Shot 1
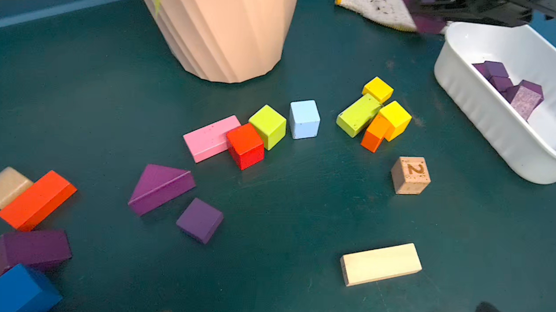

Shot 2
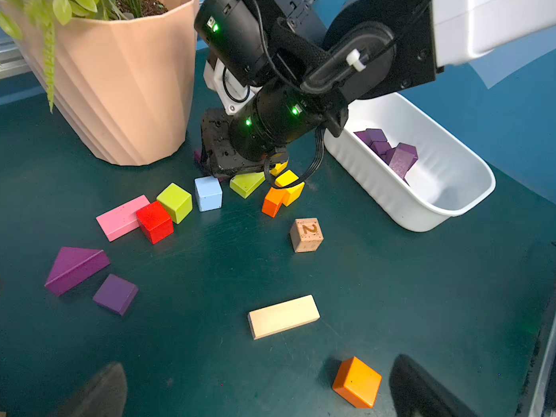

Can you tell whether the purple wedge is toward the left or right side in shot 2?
left
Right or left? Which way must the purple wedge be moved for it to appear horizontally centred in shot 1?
right
